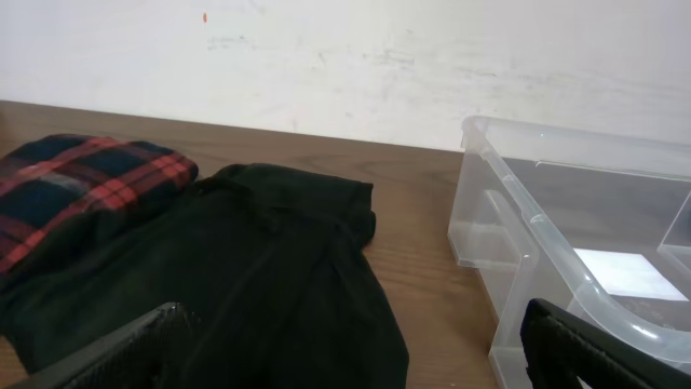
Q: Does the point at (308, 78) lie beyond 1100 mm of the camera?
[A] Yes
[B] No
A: B
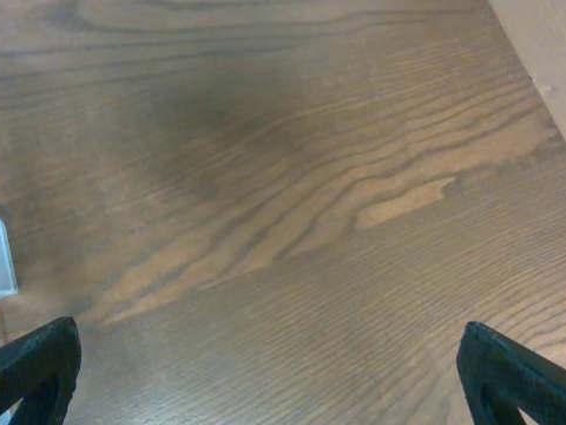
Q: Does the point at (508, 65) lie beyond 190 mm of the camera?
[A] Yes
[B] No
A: A
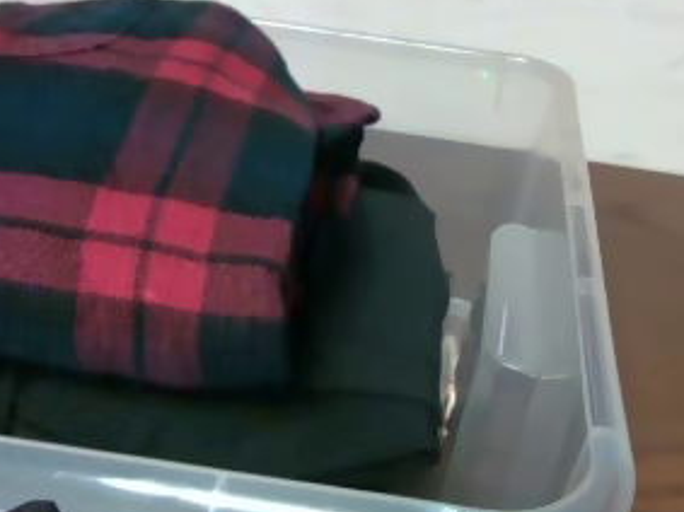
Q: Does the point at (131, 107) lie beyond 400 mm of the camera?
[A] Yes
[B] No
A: B
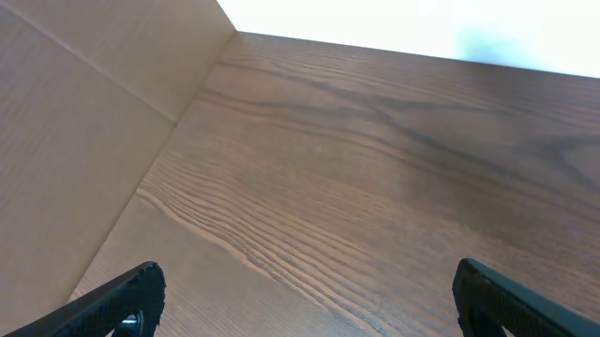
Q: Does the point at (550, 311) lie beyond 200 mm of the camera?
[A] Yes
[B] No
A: B
